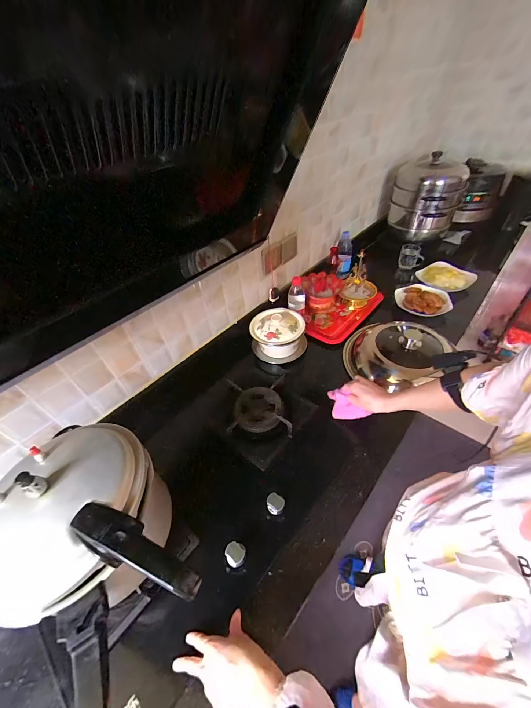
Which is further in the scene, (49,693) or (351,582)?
(351,582)

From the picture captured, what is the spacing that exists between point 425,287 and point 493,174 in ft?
2.627

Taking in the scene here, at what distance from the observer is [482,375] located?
0.373 meters

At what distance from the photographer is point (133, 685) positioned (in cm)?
46.2

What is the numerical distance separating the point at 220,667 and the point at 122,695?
200 millimetres

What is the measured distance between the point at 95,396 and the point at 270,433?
444mm

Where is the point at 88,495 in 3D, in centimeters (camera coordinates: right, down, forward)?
(-25.5, 20.4, 40.3)

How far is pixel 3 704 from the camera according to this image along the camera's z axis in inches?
18.06

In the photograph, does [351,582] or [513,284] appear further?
[513,284]

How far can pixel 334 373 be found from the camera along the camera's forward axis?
0.912m

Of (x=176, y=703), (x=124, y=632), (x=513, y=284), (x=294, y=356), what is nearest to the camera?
(x=176, y=703)

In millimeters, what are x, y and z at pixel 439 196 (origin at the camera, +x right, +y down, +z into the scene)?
(739, -668, 1189)

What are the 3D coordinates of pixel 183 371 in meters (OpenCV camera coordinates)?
(-0.251, 0.054, 0.861)

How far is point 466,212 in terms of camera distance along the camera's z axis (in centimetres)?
140.0

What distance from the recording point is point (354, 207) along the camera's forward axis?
1.313 metres

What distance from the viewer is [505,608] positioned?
22.9 cm

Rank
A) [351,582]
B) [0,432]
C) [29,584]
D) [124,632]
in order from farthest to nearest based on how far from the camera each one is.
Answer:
[351,582], [0,432], [124,632], [29,584]

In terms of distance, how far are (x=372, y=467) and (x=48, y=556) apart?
643mm

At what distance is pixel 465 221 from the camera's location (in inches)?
56.01

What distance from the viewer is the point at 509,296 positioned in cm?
181.5

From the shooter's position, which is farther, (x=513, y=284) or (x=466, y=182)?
(x=513, y=284)

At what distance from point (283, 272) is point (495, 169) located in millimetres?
1233

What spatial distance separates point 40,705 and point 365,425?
2.591 feet
